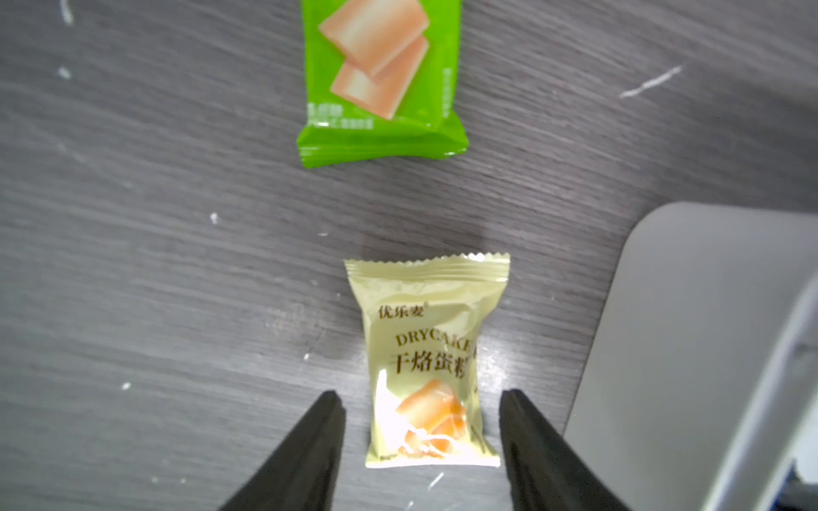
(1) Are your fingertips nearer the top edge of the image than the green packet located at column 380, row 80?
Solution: no
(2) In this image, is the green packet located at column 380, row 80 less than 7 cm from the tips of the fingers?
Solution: no
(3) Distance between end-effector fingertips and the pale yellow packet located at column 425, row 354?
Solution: 1.7 cm
